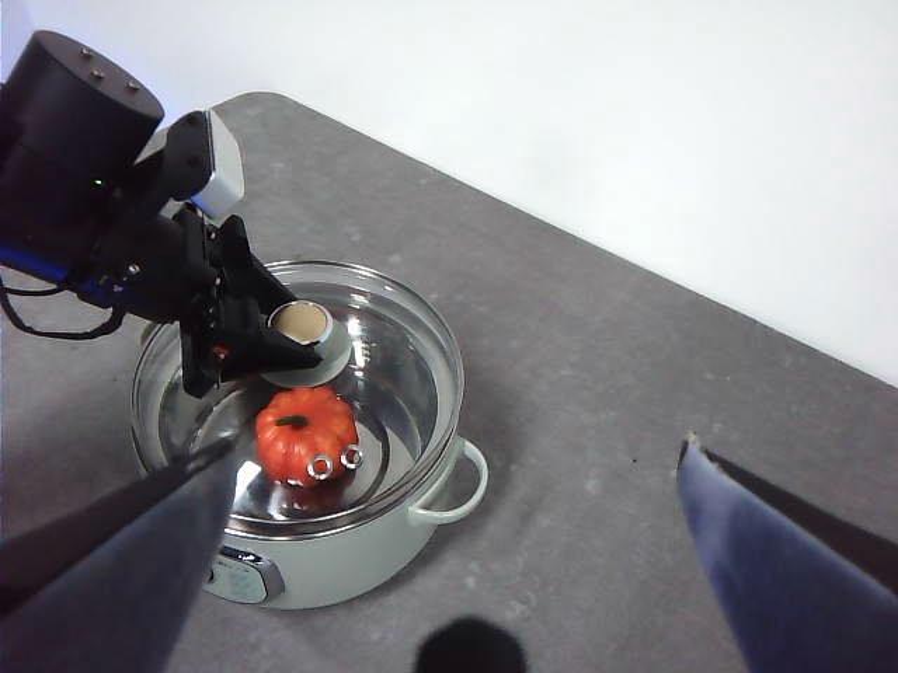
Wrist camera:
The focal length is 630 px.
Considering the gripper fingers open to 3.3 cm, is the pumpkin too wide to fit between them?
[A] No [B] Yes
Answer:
B
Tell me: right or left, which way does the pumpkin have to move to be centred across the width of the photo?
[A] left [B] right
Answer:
B
